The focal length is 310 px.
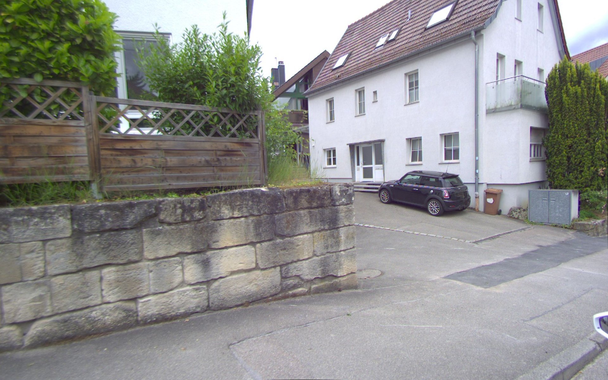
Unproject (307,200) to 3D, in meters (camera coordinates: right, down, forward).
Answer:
(0.02, 0.10, 3.75)

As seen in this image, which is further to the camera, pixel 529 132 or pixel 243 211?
pixel 529 132

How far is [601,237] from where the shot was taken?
905 cm

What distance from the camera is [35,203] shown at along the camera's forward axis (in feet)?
8.23

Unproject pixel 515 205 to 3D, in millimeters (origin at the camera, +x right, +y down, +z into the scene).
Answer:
(7529, 447, 11221)

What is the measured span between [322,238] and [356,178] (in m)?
13.6

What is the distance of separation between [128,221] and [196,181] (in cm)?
92

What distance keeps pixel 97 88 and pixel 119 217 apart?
153cm

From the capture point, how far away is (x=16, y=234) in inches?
91.2

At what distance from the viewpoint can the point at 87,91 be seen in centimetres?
326

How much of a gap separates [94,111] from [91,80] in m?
0.29

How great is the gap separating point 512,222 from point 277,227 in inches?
382

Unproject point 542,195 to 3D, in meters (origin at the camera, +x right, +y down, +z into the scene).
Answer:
(7.66, 0.11, 10.11)

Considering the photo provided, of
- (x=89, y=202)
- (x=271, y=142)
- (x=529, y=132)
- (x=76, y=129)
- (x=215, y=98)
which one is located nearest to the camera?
(x=89, y=202)

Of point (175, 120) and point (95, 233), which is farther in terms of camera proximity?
point (175, 120)

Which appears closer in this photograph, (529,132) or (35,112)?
(35,112)

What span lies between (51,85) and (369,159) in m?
16.9

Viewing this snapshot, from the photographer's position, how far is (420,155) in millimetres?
13778

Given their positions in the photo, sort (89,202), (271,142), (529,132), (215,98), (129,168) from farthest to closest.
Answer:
1. (529,132)
2. (271,142)
3. (215,98)
4. (129,168)
5. (89,202)

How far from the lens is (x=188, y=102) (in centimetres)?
342

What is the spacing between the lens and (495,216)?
1081cm

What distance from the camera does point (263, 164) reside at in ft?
14.0

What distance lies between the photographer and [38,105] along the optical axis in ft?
9.43
